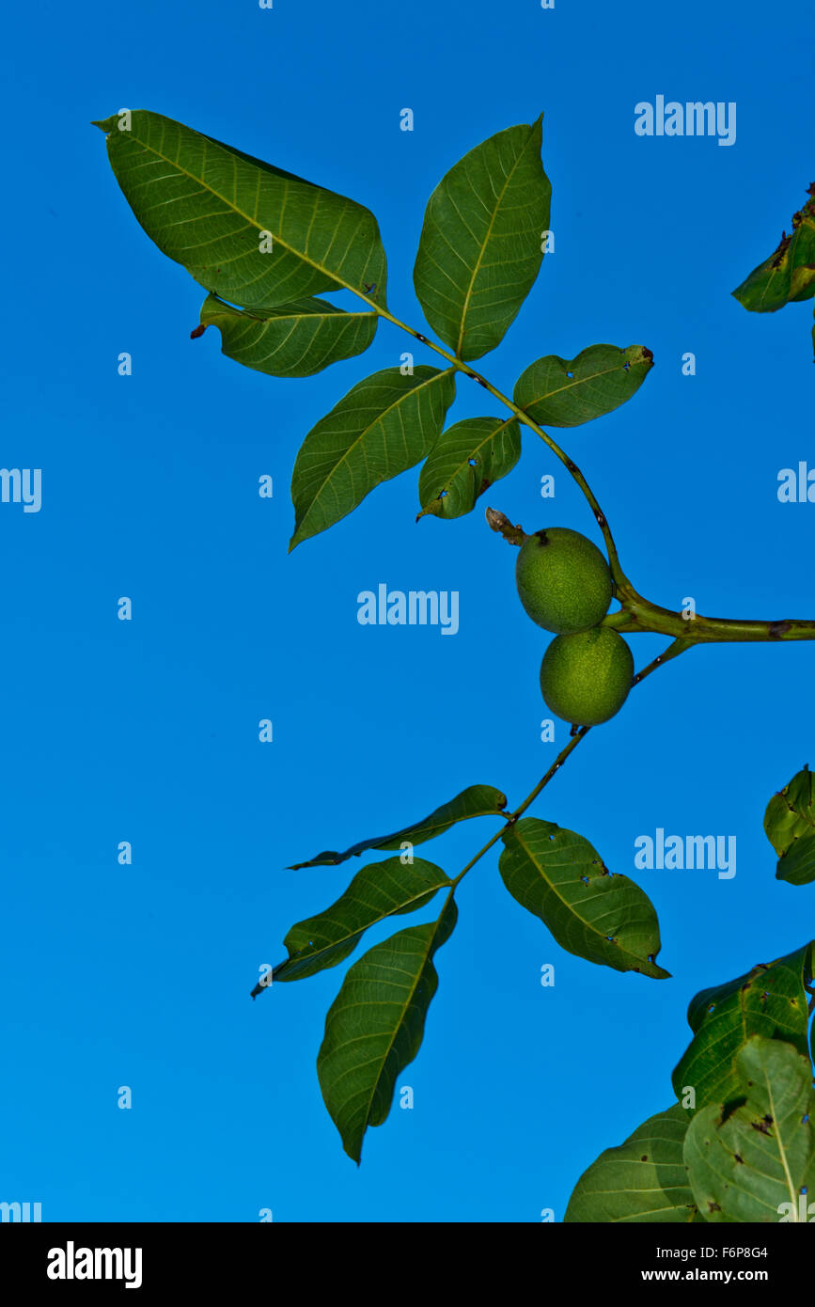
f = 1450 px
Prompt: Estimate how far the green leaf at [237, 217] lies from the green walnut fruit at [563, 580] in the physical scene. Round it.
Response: 21 cm.

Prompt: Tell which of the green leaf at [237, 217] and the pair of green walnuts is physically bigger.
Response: The green leaf.

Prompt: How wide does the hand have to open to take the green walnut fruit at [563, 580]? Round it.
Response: 4 cm.

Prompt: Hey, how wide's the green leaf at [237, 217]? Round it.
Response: 6 cm.

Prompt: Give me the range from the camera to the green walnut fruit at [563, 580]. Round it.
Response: 65 cm.

